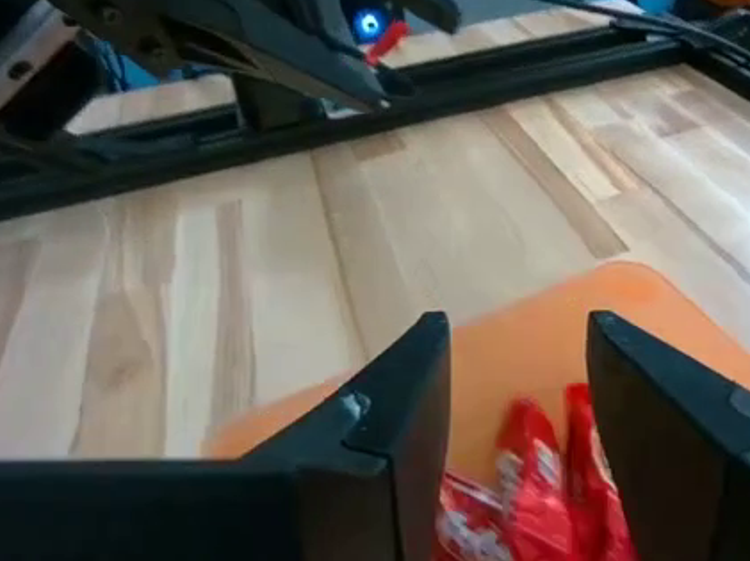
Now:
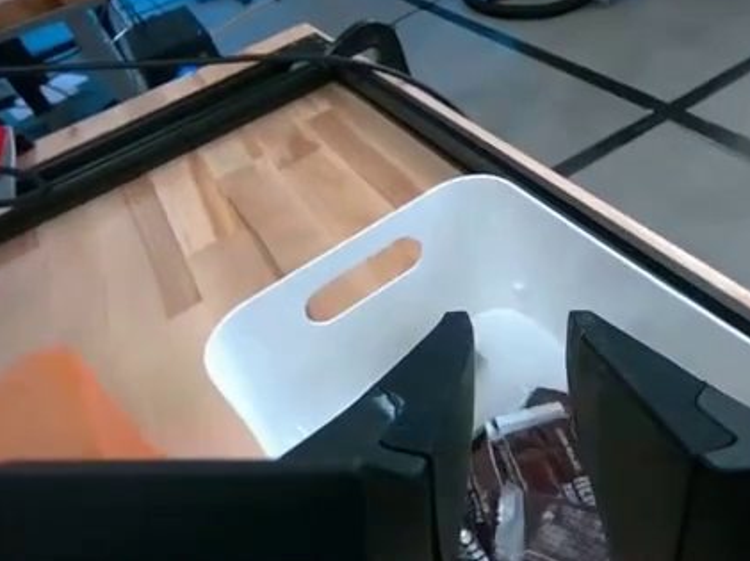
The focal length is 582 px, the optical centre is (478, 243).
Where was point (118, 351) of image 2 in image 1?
[552, 279]
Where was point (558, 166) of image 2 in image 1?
hidden
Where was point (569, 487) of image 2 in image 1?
out of view
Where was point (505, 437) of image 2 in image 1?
out of view
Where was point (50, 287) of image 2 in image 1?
[439, 194]
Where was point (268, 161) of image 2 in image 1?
[643, 126]
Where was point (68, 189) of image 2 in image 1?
[433, 102]
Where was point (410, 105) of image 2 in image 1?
out of view
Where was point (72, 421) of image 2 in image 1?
hidden
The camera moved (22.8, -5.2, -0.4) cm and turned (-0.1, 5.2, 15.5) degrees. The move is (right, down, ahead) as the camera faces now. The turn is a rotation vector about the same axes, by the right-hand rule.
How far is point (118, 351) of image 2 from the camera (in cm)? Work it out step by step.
In image 1: (552, 279)
Lens distortion: small
Corrected for the turn = (552, 279) rotated by (0.1, -5.2, -15.5) degrees = (506, 264)
Disparity in x = 506 - 118 = 388 px
Pixels from centre = 506 - 478 = 28 px
Depth = (focal length · move right - pixels from centre · move ahead) / disparity = (582 · 22.8 - 28 · (-0.4)) / 388 = (13269.6 - (-11.2)) / 388 = 13280.8 / 388 = 34.2 cm
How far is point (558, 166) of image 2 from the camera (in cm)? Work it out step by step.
In image 1: hidden, so can't triangulate
Estimated depth ≈ 178.5 cm
